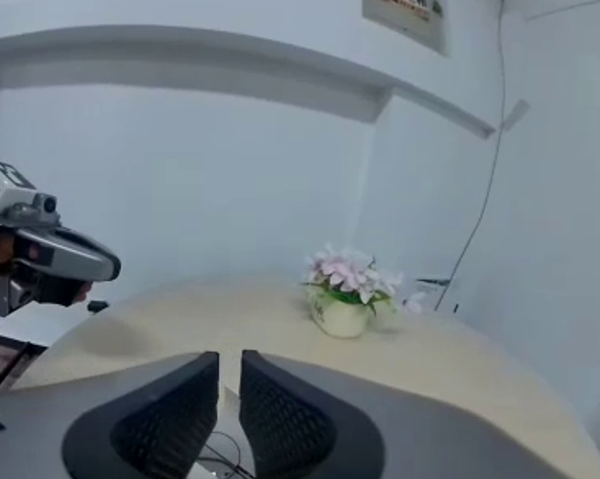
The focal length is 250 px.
Not the pixel distance, the real one: how far is the surface at [172, 85] from the surface at [443, 295]? Roughly is fine.
about 161 centimeters

Not the pixel distance, the real one: how far is the surface at [303, 357] from the surface at [138, 304]? Roughly is fine.
about 36 centimeters

Not the pixel distance, the real one: how far is the surface at [232, 268] from the surface at [298, 290]? Roughly is fine.
about 41 centimeters

Compare the depth of the surface at [172, 85] and the surface at [443, 295]; which is closer to the camera?
the surface at [172, 85]

What's the depth of the surface at [232, 268] in this frame? Roughly is fine.
about 101 centimeters

Depth check: is the surface at [303, 357] in front of the surface at [298, 290] from the camera's point of view?
yes

What distance separates the surface at [138, 304] from the camera? Roughly is fine.
about 44 centimeters

What's the distance from my viewpoint to the surface at [402, 265]? Roughly is fine.
about 119 centimeters

